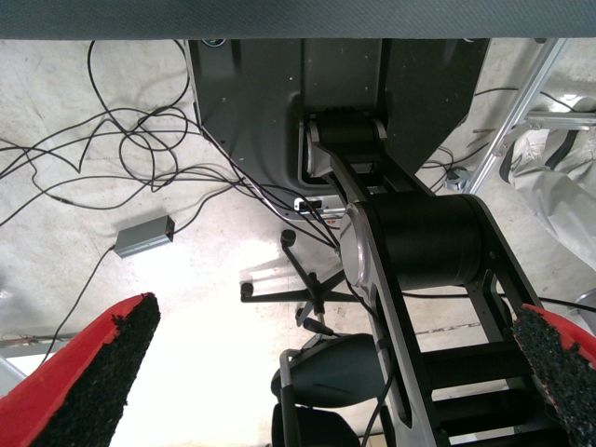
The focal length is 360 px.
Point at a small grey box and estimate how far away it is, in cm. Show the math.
Position in the image: (142, 236)
Opposite edges: (113, 247), (174, 226)
Apparent span = √((174 − 113)² + (247 − 226)²) = 65 px
Real span ≈ 23.1 cm
Depth = focal length × real span / apparent span = 360 × 23.1 / 65 = 127.9 cm
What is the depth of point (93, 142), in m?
1.07
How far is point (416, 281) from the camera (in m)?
0.45
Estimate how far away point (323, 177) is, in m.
0.79
